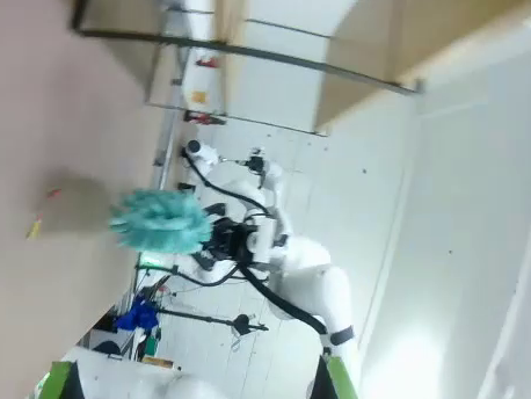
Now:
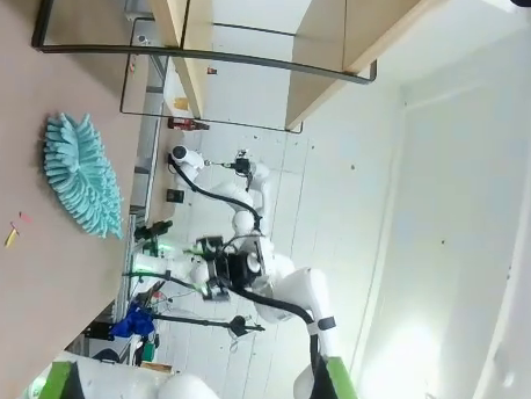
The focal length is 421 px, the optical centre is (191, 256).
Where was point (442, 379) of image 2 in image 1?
[441, 390]
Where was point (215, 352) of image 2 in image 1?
[215, 348]
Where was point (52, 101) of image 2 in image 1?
[81, 89]
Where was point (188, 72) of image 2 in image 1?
[226, 66]
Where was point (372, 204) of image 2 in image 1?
[382, 210]
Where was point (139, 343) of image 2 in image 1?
[142, 337]
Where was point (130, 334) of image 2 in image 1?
[134, 327]
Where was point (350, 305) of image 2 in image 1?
[354, 310]
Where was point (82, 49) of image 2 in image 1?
[122, 37]
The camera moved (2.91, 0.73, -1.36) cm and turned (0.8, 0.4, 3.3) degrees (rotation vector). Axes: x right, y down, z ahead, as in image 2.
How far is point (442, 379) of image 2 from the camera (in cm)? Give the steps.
Same point in image 1: (441, 390)
Lens distortion: too large to triangulate
Depth ≈ 213.4 cm
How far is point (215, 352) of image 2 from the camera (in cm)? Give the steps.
Same point in image 1: (215, 348)
Lens distortion: small
Without the rotation = (215, 348) rotated by (-0.8, -0.4, -3.3) degrees = (218, 353)
Parallax in x = 218 - 215 = 3 px, too small to triangulate
Depth ≈ 349.4 cm
